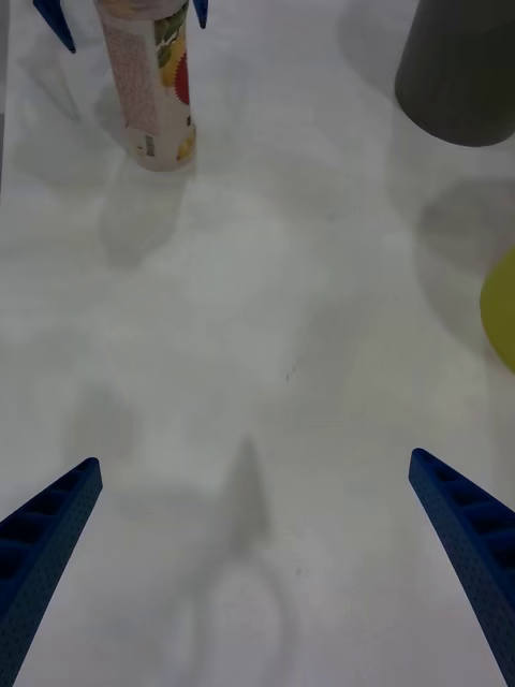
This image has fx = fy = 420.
depth from camera for the yellow-orange label at (156, 81)
[inches] Leave out the unit.

12.2

What is the distance between the camera and point (253, 207), in inches? Leave out the unit.

15.7

Work out how much farther point (203, 310) lies from the camera than point (376, 594) does. [inches] Leave out the unit.

2.3

At what distance from the camera does point (486, 452) appear, in inches? Leave out the unit.

13.4

How long would a straight line from the yellow-orange label at (156, 81) to point (203, 310) be, in inches? Leave out the unit.

6.9

